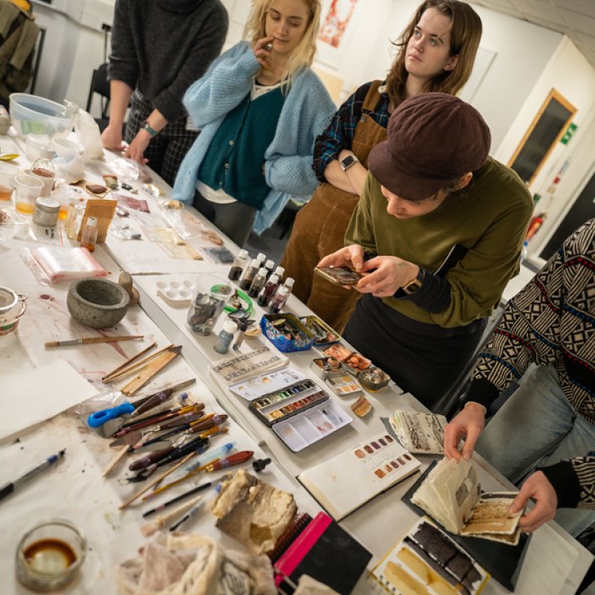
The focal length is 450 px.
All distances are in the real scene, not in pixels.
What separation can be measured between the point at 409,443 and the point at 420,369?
0.40 metres

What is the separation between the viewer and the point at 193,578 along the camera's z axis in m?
0.60

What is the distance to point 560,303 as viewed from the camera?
1.28 metres

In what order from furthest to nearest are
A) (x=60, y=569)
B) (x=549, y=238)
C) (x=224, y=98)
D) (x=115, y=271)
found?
(x=549, y=238), (x=224, y=98), (x=115, y=271), (x=60, y=569)

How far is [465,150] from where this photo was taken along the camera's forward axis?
1.08m

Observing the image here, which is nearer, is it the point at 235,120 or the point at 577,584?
the point at 577,584

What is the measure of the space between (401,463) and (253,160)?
56.2 inches

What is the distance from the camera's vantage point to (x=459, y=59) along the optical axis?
1.52m

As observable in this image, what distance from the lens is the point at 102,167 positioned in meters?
2.09

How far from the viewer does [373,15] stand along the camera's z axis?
5532 millimetres

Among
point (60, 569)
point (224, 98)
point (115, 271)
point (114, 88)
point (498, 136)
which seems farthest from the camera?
point (498, 136)

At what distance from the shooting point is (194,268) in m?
1.60

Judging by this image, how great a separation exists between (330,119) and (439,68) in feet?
1.62

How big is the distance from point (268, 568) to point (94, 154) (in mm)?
1983

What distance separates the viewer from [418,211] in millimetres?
1263

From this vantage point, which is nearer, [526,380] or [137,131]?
[526,380]

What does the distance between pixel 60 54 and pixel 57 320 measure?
452 cm

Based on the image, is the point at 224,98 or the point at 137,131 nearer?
the point at 224,98

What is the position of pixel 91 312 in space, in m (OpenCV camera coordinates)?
(-0.50, 0.04, 1.10)

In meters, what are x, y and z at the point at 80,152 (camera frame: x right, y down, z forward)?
(-0.97, -0.65, 2.01)

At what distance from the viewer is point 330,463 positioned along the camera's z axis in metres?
1.02

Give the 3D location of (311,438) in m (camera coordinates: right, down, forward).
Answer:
(0.03, 0.34, 1.08)

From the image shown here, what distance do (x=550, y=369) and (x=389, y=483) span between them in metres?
0.74
